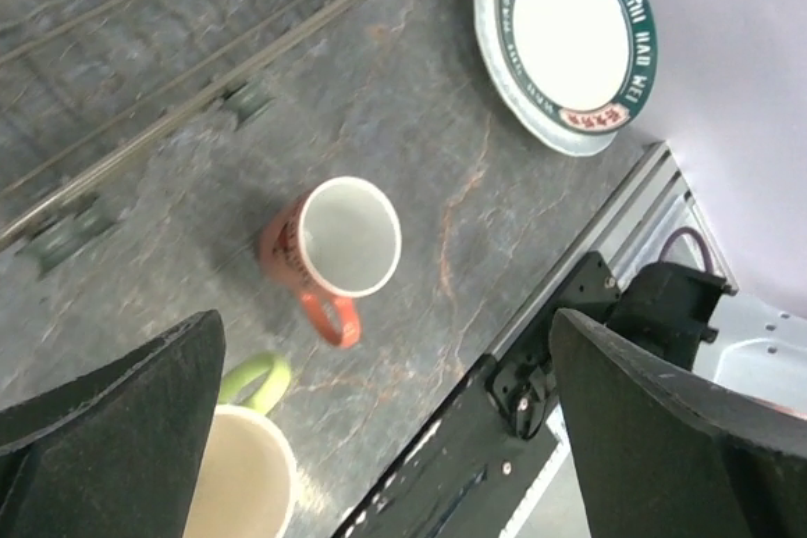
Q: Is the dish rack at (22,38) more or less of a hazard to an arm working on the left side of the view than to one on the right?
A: more
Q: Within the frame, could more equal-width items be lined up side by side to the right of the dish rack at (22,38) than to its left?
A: yes
